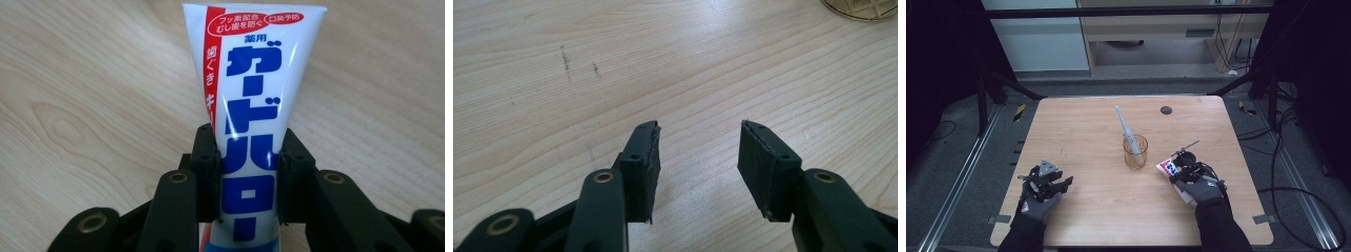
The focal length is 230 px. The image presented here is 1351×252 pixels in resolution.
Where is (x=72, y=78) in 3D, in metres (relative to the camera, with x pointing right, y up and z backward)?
(-0.101, 0.032, -0.152)

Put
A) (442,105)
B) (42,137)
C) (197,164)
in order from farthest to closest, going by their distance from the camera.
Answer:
(42,137)
(442,105)
(197,164)

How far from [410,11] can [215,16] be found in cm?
12.6

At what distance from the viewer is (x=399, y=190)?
123 mm

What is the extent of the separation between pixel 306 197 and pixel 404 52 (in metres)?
0.11

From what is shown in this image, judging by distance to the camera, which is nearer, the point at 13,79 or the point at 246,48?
the point at 246,48

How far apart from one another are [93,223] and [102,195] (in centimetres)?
9.6

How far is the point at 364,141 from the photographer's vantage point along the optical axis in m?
0.13

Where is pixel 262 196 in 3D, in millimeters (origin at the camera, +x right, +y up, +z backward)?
(14, -25, -81)

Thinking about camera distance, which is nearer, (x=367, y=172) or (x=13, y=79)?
(x=367, y=172)

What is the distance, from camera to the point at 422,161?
0.406 feet

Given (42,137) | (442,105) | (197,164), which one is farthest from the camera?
(42,137)

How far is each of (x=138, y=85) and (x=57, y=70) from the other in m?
0.06

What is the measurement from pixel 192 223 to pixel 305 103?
0.342ft

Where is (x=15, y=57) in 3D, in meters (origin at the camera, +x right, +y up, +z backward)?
(-0.145, 0.048, -0.159)

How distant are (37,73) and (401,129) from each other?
231 millimetres

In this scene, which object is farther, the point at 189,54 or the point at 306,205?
the point at 189,54

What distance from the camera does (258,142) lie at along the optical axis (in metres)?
0.08

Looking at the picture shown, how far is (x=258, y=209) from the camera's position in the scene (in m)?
0.08

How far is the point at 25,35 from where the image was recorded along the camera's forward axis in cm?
16.0

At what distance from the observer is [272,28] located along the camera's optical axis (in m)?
0.08

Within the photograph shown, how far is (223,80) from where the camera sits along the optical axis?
79mm

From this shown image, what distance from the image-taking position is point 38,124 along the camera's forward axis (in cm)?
15.1
